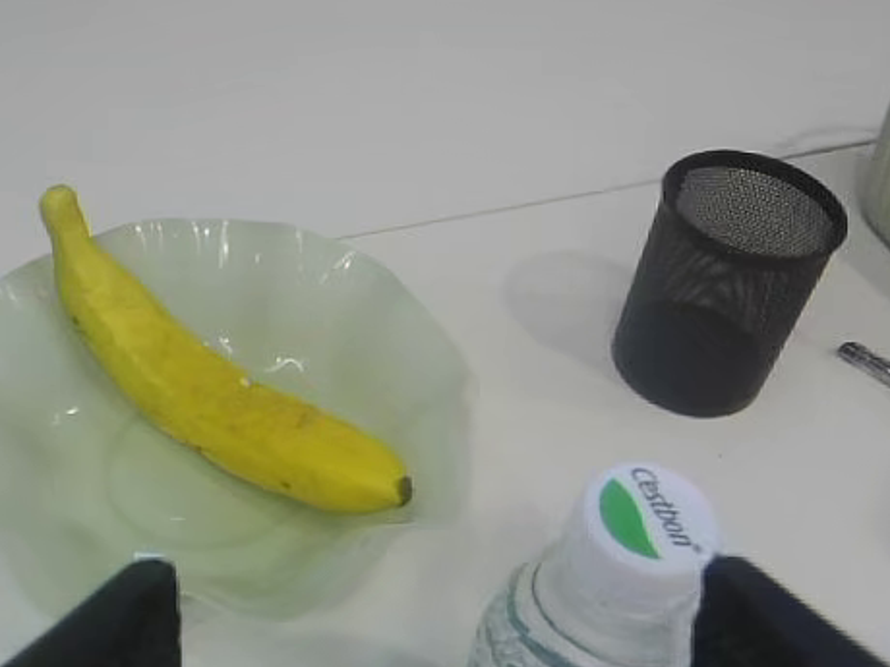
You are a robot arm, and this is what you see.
Given that the bottle cap at (643, 532) won't move, must the pale green plate at (37, 455) go left or right to reach it? Answer: right
Given a maximum fingertip travel of 0.1 meters, is the yellow banana at (269, 437) within reach of the gripper? Answer: no
Which is it for the pale green plate at (37, 455) to reach the bottle cap at (643, 532): farther from the camera, or closer to it? Answer: closer
